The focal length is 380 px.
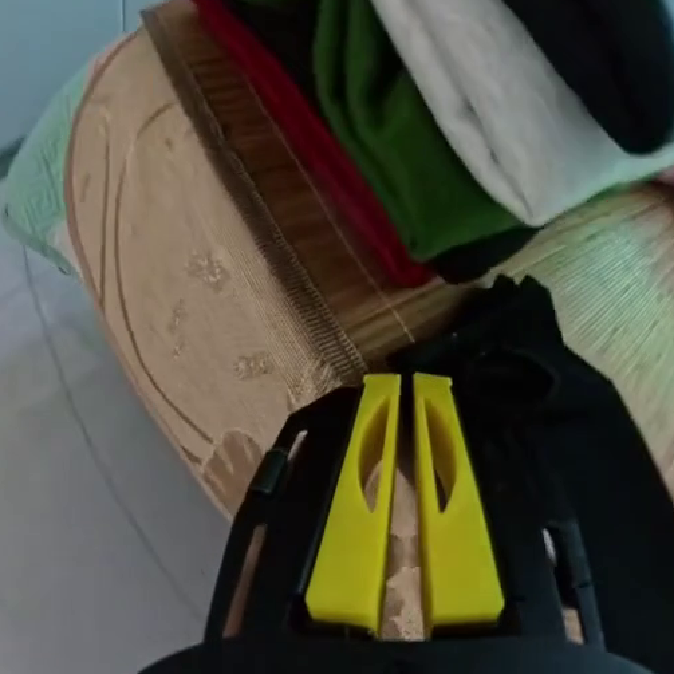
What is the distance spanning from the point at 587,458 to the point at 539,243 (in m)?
0.207

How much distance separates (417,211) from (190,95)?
23.3 cm

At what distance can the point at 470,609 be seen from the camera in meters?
0.053

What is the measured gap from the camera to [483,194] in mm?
164

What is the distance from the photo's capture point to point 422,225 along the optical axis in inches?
6.83

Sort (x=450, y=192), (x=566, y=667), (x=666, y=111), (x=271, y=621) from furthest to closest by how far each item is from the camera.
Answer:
(x=450, y=192) > (x=666, y=111) > (x=271, y=621) > (x=566, y=667)

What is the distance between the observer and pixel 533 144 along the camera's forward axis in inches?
5.29

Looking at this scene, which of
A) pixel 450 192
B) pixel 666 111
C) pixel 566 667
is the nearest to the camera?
pixel 566 667

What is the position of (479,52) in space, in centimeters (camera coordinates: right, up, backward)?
(5.3, 12.2, -12.9)

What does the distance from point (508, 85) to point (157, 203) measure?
0.268 metres

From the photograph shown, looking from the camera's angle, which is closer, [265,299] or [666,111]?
[666,111]

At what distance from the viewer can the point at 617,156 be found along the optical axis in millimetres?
133

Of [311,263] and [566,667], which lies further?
[311,263]

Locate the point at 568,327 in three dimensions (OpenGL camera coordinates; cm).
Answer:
(20.2, 1.3, -29.3)

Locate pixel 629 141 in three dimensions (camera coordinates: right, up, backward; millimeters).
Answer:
(97, 73, -98)

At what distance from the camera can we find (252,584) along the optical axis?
0.204 feet

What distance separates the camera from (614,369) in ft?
0.960

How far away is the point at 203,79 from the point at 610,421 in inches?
17.01

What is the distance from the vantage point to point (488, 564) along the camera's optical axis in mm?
60

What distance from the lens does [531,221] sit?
14.8 centimetres

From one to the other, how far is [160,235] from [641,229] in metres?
0.579

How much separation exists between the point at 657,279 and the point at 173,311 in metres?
0.554

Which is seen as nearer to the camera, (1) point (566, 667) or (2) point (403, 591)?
(1) point (566, 667)
